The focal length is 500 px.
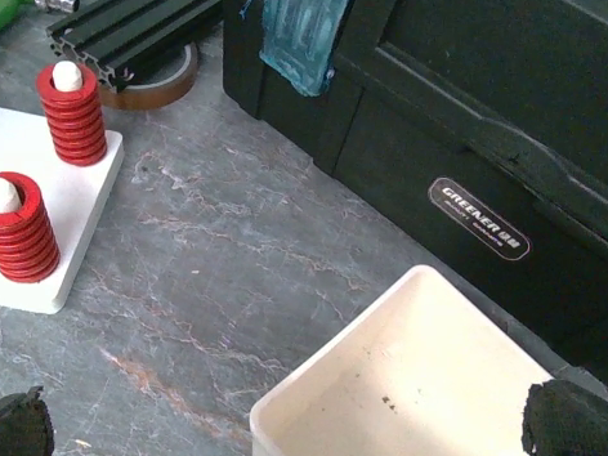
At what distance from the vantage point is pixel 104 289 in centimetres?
26.1

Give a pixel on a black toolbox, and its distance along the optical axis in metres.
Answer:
(478,89), 0.230 metres

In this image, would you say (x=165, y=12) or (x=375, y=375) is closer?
(x=375, y=375)

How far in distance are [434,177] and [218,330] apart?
14.2 cm

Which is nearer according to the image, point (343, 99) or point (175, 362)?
point (175, 362)

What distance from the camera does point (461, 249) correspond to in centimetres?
29.7

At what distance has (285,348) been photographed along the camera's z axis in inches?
10.39

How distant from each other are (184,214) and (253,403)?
119 millimetres

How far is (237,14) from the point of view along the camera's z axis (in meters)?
0.294

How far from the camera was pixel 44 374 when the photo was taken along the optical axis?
229 millimetres

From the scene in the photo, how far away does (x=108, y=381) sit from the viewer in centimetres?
23.5

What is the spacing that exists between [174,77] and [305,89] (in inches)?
4.39

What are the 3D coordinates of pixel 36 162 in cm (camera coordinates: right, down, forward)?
(-15.3, -3.7, 27.6)

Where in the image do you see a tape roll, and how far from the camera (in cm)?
(150, 77), 34.0 cm

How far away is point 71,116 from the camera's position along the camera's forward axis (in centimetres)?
25.1

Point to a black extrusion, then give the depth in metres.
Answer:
(137, 18), 0.338 metres

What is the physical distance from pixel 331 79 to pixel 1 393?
0.230 metres

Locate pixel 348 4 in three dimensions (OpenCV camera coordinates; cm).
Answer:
(2.1, -10.5, 23.9)

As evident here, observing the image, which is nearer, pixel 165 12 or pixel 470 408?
pixel 470 408

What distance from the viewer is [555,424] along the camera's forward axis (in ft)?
0.282
